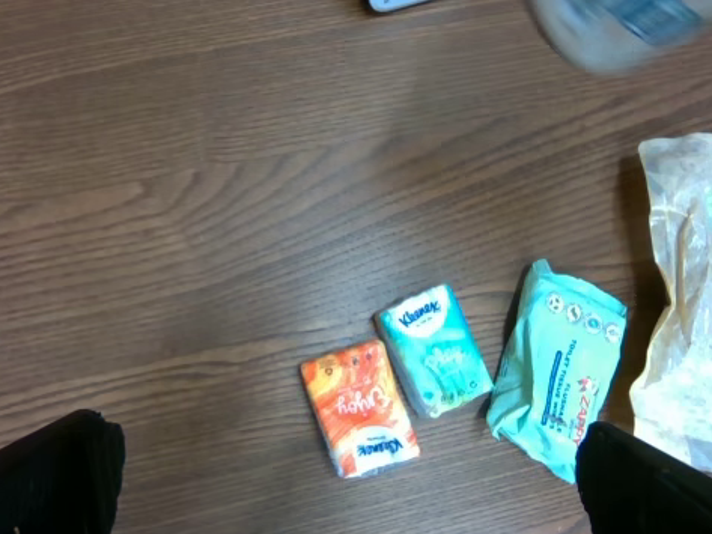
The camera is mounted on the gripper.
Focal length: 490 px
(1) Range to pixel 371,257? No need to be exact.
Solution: It's 13 inches away.
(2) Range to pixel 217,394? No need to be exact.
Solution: It's 12 inches away.
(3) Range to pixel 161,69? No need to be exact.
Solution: It's 13 inches away.
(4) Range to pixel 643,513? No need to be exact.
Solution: It's 3 inches away.
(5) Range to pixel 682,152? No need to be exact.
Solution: It's 13 inches away.
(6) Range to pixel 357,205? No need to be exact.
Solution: It's 13 inches away.
